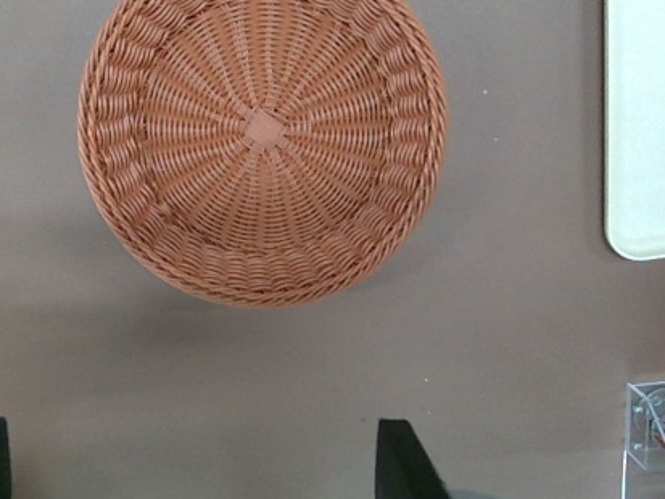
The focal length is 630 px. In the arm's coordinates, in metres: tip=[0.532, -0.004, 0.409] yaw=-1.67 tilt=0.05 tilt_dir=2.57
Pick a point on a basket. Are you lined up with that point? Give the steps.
Basket: pixel (263, 108)
Where the gripper would land: (238, 194)
Gap right in the picture ≈ 0.022 m
Gap up in the picture ≈ 0.075 m
Picture right, in the arm's axes = (cos(yaw), sin(yaw)) = (cos(-1.67), sin(-1.67)) = (-0.099, -0.995)
Picture up, in the arm's axes = (-sin(yaw), cos(yaw)) = (0.995, -0.099)
Move = gap right · picture right + gap up · picture up = 0.022 · (-0.099, -0.995) + 0.075 · (0.995, -0.099) = (0.072, -0.029) m
Target = tip + move = (0.532, -0.004) + (0.072, -0.029) = (0.604, -0.033) m
Length of the move = √(0.072² + (-0.029)²) = 0.078 m
Lined up (within 0.02 m)? 0.078 ≥ 0.02, so no
